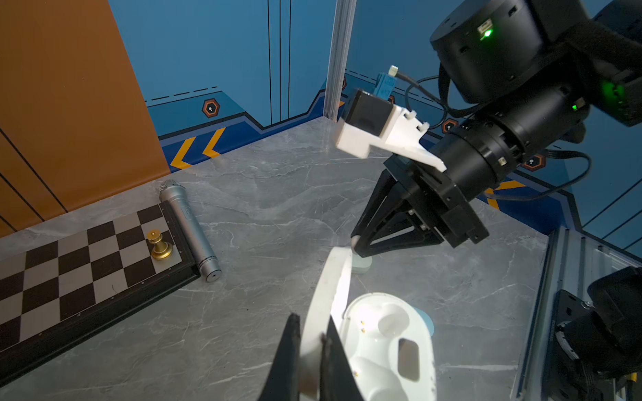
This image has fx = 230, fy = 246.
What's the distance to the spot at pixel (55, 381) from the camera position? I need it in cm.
26.4cm
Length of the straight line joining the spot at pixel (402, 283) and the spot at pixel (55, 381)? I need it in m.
0.491m
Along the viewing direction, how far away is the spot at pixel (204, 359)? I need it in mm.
301mm
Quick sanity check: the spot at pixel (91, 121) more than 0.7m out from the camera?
no
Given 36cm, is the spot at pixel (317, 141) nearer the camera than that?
no
